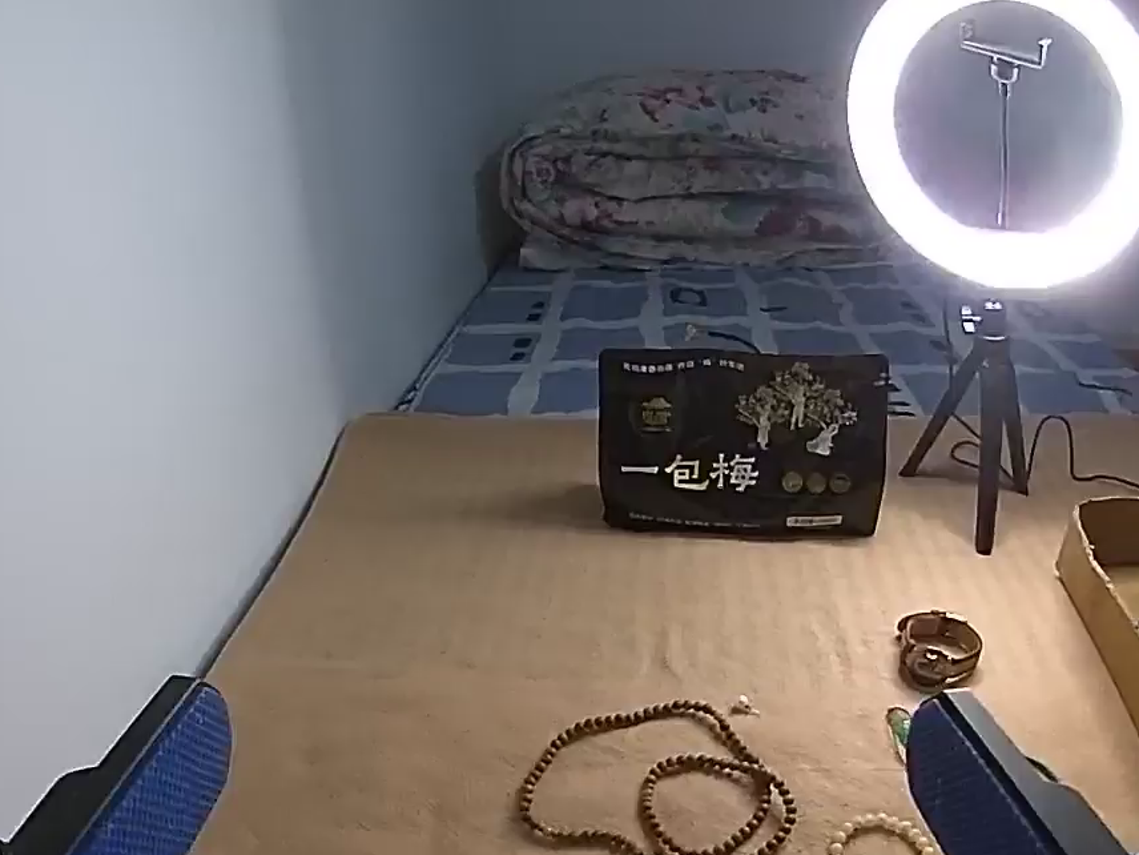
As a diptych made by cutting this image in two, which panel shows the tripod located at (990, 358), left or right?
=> Right.
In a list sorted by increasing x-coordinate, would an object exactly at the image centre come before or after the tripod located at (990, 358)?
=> Before.
